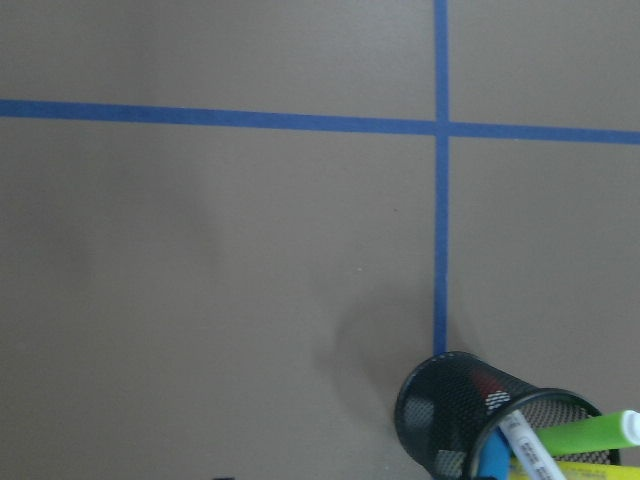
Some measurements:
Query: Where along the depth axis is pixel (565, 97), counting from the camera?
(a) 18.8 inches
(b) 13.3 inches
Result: b
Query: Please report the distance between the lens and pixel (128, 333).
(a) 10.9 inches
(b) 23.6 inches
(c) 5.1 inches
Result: a
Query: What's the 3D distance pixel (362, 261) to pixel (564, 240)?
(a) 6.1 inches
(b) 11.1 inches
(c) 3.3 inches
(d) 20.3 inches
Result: a
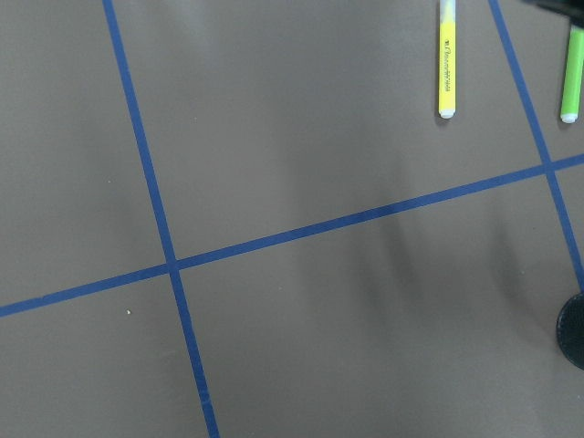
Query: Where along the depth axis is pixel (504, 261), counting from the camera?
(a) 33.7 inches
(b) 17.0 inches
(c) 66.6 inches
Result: b
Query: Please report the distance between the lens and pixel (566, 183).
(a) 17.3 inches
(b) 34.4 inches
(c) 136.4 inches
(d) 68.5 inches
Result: a
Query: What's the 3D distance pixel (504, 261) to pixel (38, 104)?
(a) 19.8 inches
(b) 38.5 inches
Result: a
